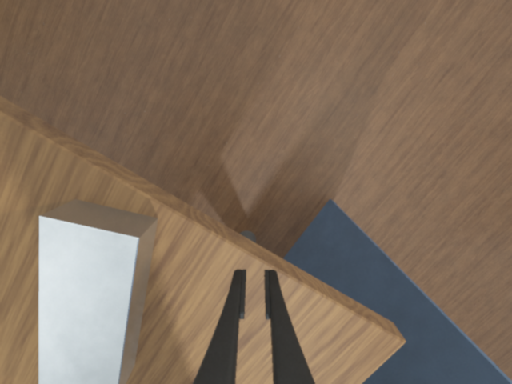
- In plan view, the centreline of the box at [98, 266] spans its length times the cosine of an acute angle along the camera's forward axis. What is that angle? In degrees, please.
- 18 degrees
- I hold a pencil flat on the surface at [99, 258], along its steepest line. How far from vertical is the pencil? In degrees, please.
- 90 degrees
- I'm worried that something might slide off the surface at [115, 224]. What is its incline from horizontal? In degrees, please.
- 90 degrees
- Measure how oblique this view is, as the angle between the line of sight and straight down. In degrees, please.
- 17 degrees
